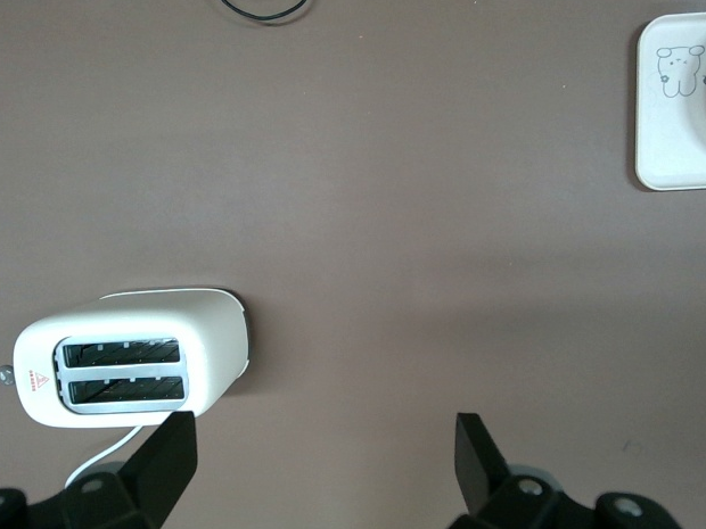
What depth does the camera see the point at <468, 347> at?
approximately 61.8 cm
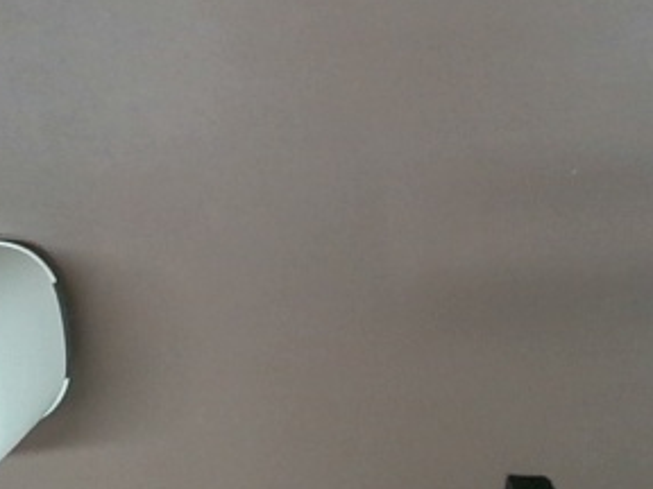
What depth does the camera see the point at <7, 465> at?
approximately 64.8 cm
